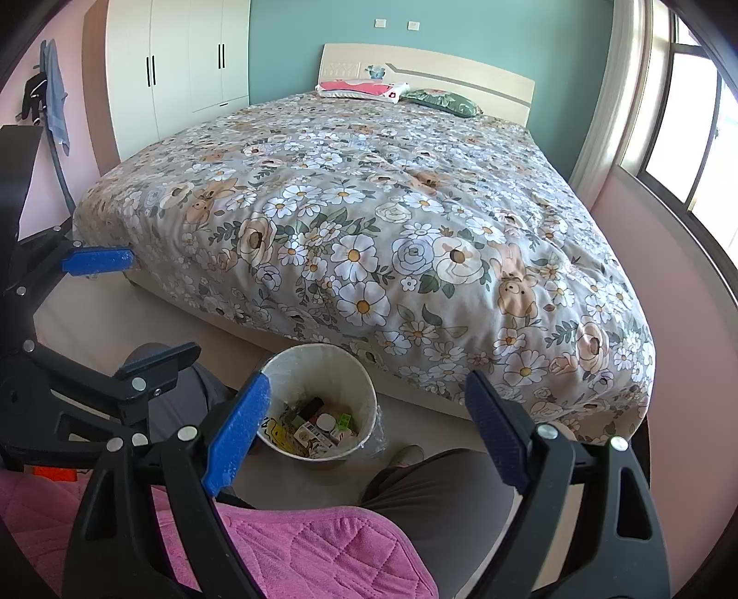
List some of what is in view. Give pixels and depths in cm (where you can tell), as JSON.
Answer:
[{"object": "pale tiled floor", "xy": [415, 433], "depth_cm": 73.2}, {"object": "pink quilted garment", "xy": [295, 548]}, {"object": "round white plastic waste bin", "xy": [286, 368], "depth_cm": 58.6}, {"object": "floral grey quilt", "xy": [369, 221], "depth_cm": 44.5}]

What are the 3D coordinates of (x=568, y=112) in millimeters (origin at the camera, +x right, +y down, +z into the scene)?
(1631, -1530, 1447)

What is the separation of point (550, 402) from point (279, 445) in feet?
1.886

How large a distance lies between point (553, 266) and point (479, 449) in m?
0.566

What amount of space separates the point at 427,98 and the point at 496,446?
2.116 meters

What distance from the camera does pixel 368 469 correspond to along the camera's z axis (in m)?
0.653

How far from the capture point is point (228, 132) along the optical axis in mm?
929

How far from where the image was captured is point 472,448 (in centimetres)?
70.9

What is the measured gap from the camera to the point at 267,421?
571 mm

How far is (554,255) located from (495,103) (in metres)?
1.961

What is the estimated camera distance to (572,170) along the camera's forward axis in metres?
1.759

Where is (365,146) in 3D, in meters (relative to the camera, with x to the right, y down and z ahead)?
(-0.003, -0.478, 0.778)

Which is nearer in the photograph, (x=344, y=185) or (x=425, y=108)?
(x=344, y=185)

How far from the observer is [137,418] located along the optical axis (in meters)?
0.082

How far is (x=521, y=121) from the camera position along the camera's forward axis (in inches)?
64.41

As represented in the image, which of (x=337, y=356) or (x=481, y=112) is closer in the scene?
(x=337, y=356)

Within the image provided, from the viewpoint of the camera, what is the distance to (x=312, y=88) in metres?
2.053

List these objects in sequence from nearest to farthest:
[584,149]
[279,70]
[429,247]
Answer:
1. [429,247]
2. [584,149]
3. [279,70]
